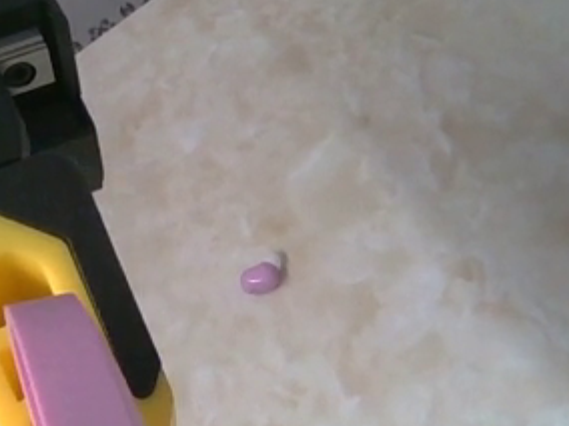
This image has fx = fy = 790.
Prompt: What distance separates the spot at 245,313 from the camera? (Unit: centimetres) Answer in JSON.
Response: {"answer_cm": 44.1}

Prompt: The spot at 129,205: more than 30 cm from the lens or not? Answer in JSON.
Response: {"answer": true}

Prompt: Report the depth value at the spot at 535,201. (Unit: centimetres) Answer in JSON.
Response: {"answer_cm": 41.2}

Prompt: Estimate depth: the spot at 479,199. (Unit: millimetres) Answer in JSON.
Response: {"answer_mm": 424}

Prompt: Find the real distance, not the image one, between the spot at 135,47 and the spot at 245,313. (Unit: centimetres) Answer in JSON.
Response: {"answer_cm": 27.2}

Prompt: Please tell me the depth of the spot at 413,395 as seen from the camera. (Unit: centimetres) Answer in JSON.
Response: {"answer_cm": 38.0}

